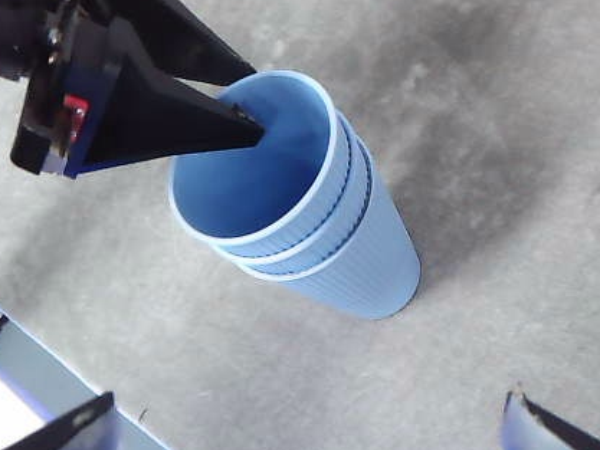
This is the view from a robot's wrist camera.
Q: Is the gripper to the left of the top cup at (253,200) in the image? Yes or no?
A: No
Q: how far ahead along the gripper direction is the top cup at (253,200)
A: 0.208 m
